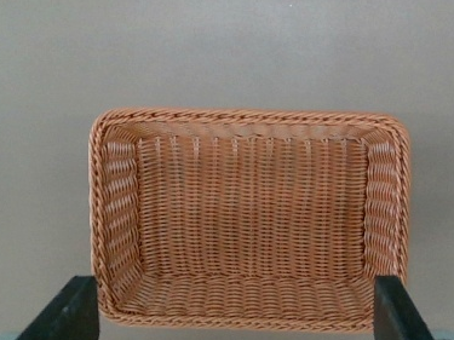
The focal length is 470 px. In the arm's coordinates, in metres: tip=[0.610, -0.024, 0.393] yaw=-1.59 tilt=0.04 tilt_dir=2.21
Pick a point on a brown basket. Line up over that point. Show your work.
Brown basket: at (258, 219)
Where the gripper would land: (267, 128)
Offset right in the picture ≈ -0.014 m
Offset up in the picture ≈ -0.113 m
Picture right, in the arm's axes = (cos(yaw), sin(yaw)) = (cos(-1.59), sin(-1.59)) = (-0.019, -1.000)
Picture up, in the arm's axes = (-sin(yaw), cos(yaw)) = (1.000, -0.019)
Move = offset right × picture right + offset up × picture up = -0.014 × (-0.019, -1.000) + (-0.113) × (1.000, -0.019) = (-0.113, 0.016) m
Target = tip + move = (0.610, -0.024) + (-0.113, 0.016) = (0.497, -0.008) m
Distance to move = √((-0.113)² + 0.016²) = 0.114 m
Lined up before moving (within 0.02 m)? 0.114 ≥ 0.02, so no
